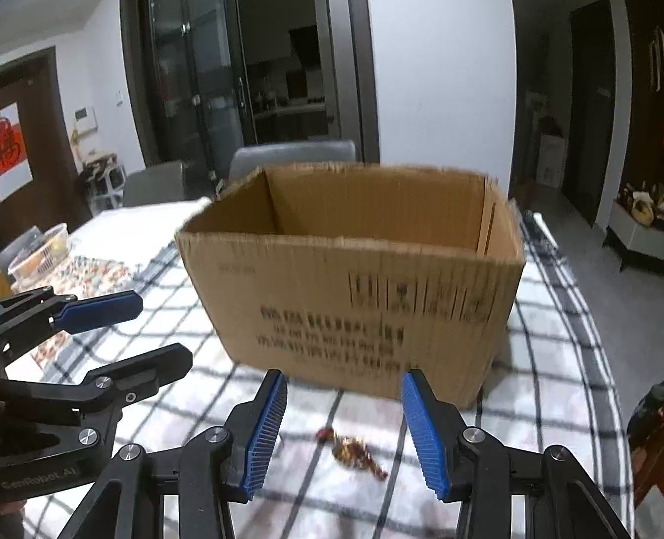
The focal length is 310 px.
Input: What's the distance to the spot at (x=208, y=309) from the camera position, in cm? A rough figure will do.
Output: around 24 cm
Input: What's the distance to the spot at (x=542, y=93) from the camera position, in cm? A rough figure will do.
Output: around 231 cm
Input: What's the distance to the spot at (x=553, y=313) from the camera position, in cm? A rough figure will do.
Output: around 29 cm
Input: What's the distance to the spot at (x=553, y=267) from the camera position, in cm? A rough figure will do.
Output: around 36 cm
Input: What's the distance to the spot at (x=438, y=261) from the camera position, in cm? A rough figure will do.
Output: around 14 cm
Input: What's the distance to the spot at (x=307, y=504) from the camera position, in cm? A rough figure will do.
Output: around 17 cm
